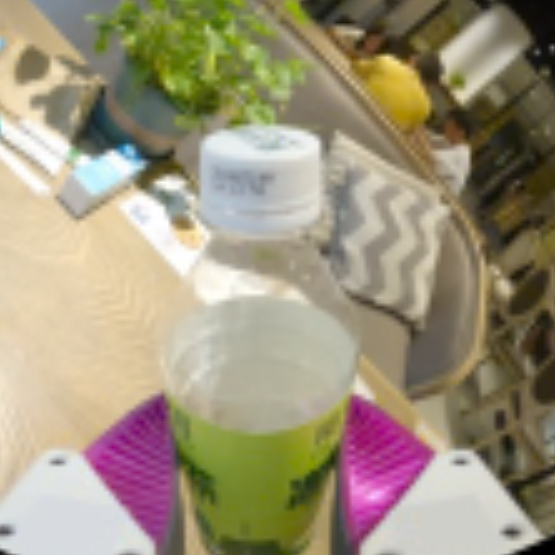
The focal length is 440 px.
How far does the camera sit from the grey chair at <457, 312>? 1315 millimetres
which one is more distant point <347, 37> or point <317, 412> point <347, 37>
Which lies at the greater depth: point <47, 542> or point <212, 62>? point <212, 62>
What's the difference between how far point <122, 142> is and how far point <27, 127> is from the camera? 82 millimetres
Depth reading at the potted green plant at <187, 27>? 426 millimetres
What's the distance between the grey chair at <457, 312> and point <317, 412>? 1346 millimetres
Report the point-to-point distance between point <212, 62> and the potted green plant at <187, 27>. 57 millimetres
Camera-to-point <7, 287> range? 333 millimetres
